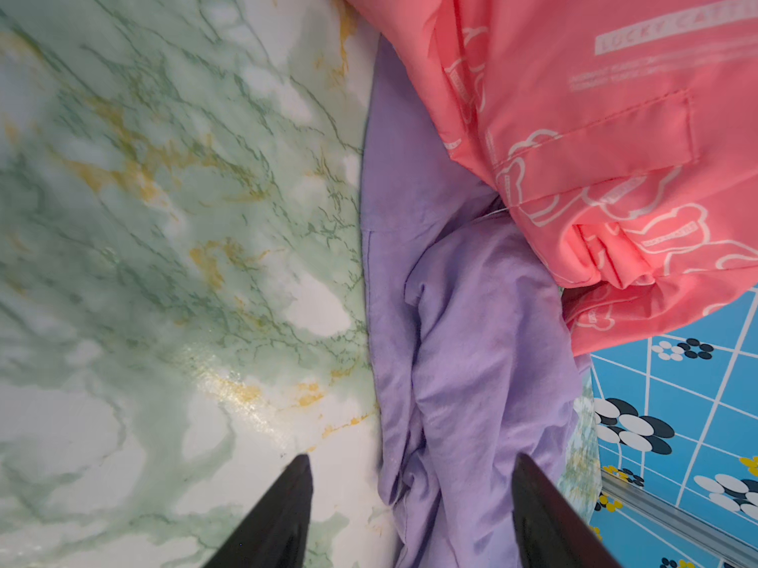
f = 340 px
If the coral-pink garment located at [665, 132] were picked up and set down at the lavender cloth located at [475, 370], it would have traveled across the image to the left.
depth from camera, the coral-pink garment located at [665, 132] vs the lavender cloth located at [475, 370]: closer
Along the image's vertical axis, the lavender cloth located at [475, 370] is displaced from the coral-pink garment located at [665, 132] in this direction: down.
